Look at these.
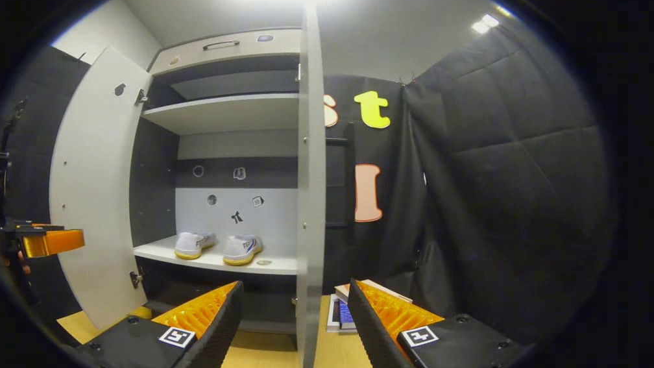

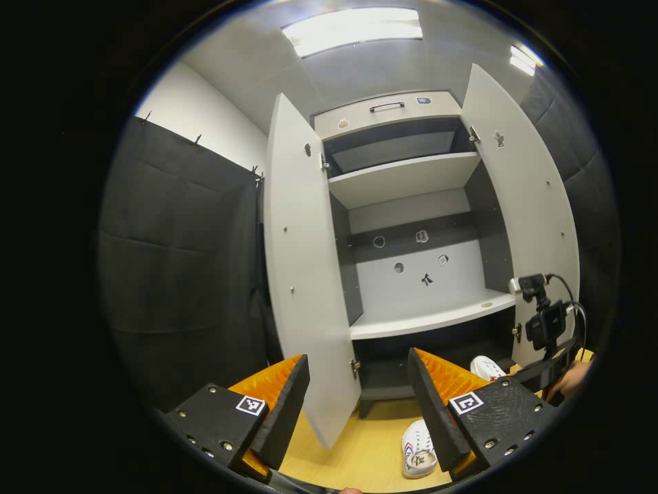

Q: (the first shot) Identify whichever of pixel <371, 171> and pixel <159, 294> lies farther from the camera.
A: Pixel <371, 171>.
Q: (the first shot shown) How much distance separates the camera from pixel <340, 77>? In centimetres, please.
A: About 113 centimeters.
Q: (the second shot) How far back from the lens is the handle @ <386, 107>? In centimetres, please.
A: About 56 centimeters.
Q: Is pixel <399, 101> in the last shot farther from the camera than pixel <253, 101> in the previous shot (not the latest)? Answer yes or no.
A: Yes.
